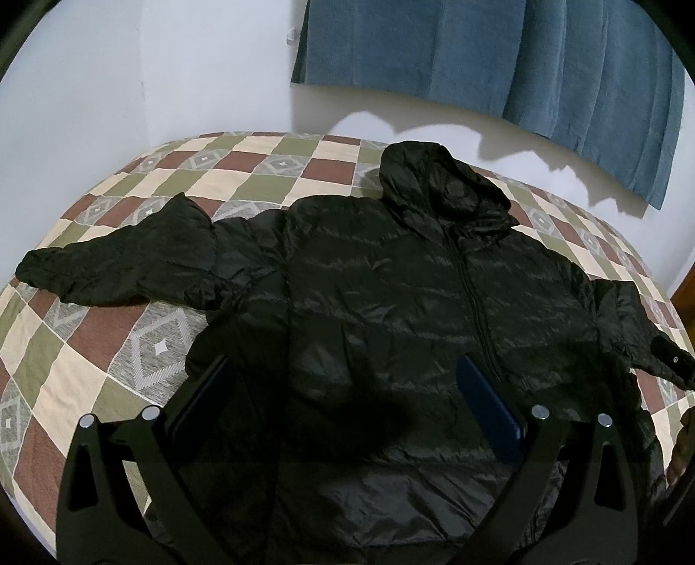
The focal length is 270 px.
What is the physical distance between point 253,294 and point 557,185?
3.392 feet

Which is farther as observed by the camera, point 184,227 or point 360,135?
point 360,135

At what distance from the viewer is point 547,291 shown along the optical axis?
30.2cm

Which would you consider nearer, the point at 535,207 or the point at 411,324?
the point at 411,324

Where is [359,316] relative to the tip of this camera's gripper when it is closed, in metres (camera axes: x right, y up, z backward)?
(0.011, 0.004, -0.105)

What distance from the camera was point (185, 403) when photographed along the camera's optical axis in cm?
7.1

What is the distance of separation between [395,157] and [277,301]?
287 mm

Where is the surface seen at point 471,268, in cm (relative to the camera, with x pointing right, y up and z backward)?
(16.0, 1.6, -32.2)

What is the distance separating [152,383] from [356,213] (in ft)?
1.03

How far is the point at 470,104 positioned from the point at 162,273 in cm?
74.3

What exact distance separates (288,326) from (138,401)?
15.7cm

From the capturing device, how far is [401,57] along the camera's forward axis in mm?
451

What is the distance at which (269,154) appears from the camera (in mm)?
535

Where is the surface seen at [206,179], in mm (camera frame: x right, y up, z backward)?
(-275, 199, -444)

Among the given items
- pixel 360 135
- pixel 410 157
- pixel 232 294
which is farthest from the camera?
pixel 360 135

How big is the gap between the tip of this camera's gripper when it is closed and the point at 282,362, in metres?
0.08

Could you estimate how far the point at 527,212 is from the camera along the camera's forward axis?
50.6cm

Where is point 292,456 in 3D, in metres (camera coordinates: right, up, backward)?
(-0.035, -0.112, -0.142)

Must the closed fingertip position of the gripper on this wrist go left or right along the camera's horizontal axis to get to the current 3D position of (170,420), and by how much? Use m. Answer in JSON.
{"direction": "left", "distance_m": 0.055}

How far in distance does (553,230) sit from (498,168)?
34.4 centimetres

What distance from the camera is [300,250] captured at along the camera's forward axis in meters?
0.29

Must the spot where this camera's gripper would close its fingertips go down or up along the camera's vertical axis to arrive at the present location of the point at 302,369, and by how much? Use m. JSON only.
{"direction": "down", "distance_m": 0.030}

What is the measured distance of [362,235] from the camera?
324 millimetres

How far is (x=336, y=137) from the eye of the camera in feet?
2.12

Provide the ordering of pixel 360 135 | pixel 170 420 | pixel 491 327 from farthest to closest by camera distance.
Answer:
pixel 360 135 → pixel 491 327 → pixel 170 420

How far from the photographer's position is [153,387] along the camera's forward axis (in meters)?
0.17

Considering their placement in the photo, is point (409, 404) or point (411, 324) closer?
point (409, 404)
